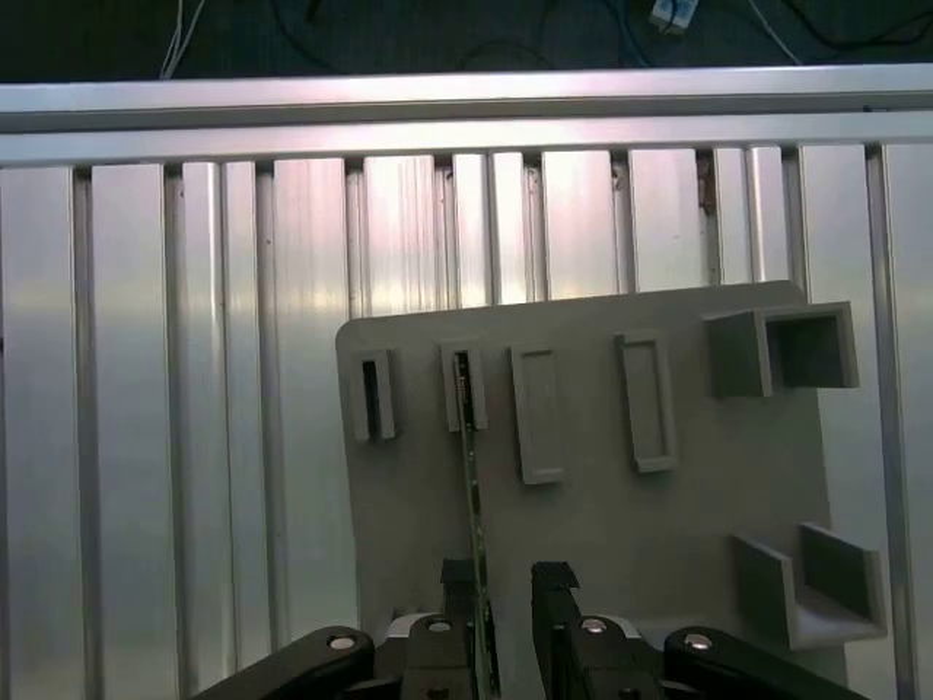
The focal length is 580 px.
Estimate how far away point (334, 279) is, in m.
0.254
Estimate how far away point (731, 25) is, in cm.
112.6
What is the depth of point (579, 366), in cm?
24.8
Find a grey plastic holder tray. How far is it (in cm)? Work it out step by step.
Location: (620, 467)
Edge pixels: (353, 517), (822, 474)
Apparent size = √((822 - 353)² + (517 - 474)²) = 471 px
Real size ≈ 20.5 cm
Distance from the camera = focal length × real size / apparent size = 580 × 20.5 / 471 = 25.2 cm
